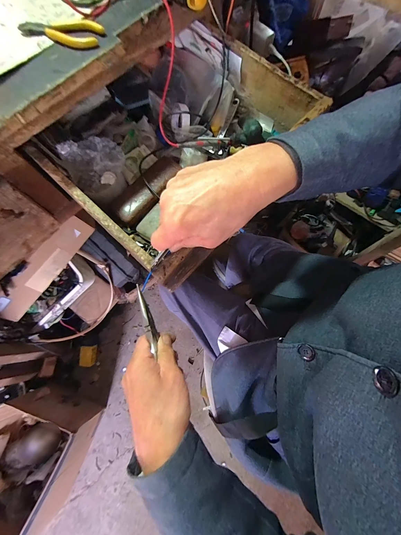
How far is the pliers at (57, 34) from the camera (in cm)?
28.5
